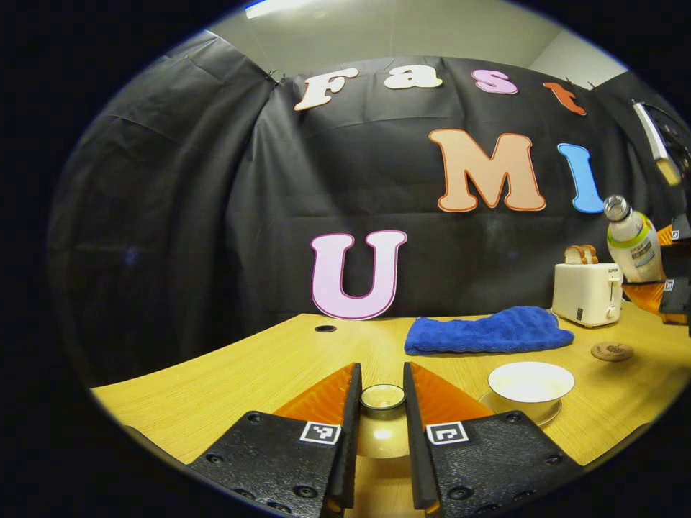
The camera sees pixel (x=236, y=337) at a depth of 25.5 in.
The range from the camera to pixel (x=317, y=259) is 29.2 in.
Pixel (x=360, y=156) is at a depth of 29.3 in.
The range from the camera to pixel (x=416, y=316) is 27.5 in.
